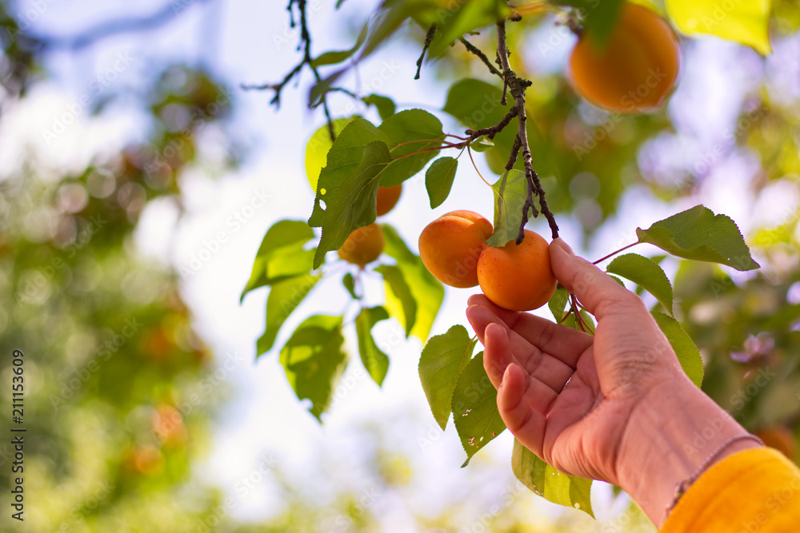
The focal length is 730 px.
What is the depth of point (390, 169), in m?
0.486
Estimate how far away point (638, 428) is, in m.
0.456
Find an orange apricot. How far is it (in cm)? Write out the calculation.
Location: (518, 273)
Endpoints: (478, 280), (550, 268)
Size in pixels = √((550 - 478)² + (280 - 268)²) = 73 px
Physical size ≈ 4.5 cm
Depth = focal length × physical size / size in pixels = 730 × 4.5 / 73 = 45.0 cm
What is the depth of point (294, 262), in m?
0.625
